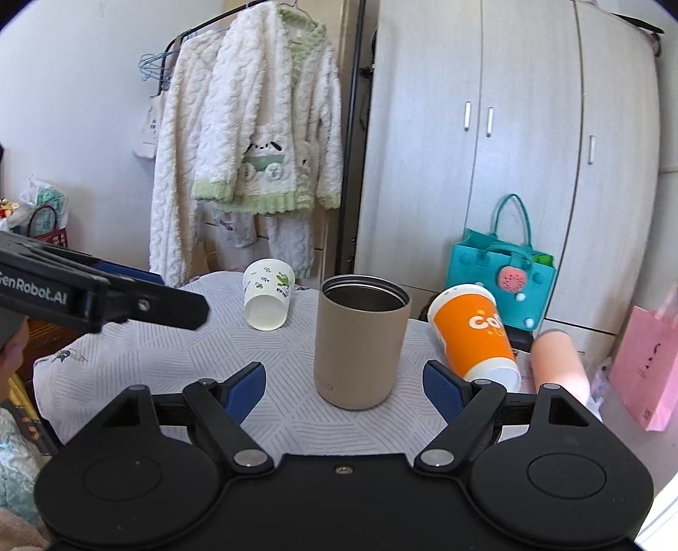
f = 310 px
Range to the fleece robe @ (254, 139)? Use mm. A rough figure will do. 708 millimetres
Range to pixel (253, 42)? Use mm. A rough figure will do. 567 millimetres
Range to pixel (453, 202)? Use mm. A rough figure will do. 918 millimetres
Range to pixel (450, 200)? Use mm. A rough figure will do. 920 millimetres
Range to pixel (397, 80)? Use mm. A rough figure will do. 833 millimetres
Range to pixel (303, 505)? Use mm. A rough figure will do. 44 millimetres
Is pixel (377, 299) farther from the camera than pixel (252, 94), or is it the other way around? Pixel (252, 94)
